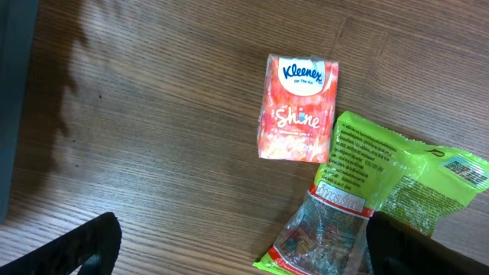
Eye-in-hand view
A mislabeled point sits on the barcode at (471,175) although it was supposed to mark the packet at (301,79). Is the mistake an offset to the left or right?
Answer:
right
If you stood opposite the camera facing the lens, which side is the barcode on, right or left?
Answer:
left
